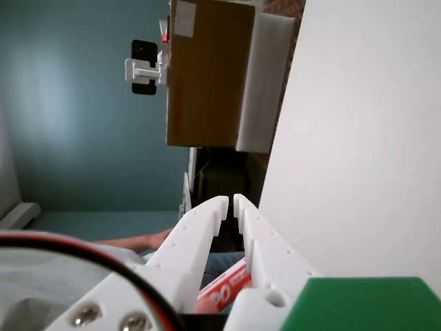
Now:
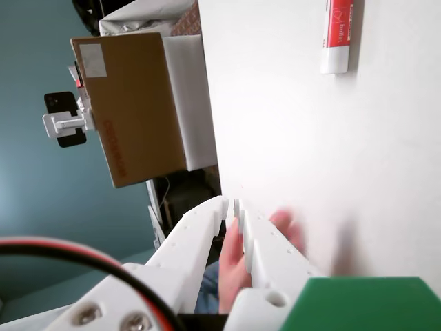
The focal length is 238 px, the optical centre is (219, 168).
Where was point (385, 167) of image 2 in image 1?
out of view
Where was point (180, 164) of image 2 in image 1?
[231, 142]
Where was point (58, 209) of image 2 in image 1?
[111, 148]
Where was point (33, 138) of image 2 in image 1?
[108, 79]
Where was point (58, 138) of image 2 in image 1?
[133, 84]
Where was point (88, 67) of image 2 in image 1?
[178, 24]
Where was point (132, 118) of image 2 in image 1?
[202, 84]
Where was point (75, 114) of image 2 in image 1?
[153, 65]
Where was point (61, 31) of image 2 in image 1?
out of view
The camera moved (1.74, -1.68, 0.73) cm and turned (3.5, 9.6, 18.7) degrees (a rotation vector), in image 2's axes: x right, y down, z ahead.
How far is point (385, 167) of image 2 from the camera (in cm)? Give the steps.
Same point in image 1: out of view, so can't triangulate
Depth ≈ 17.5 cm
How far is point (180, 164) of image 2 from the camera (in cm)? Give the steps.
Same point in image 1: (231, 142)
Lens distortion: small
With the camera's turn undone = (231, 142) rotated by (-3.5, -9.6, -18.7) degrees = (185, 160)
Disparity in x = 185 - 180 = 5 px, too small to triangulate
Depth ≈ 102.7 cm
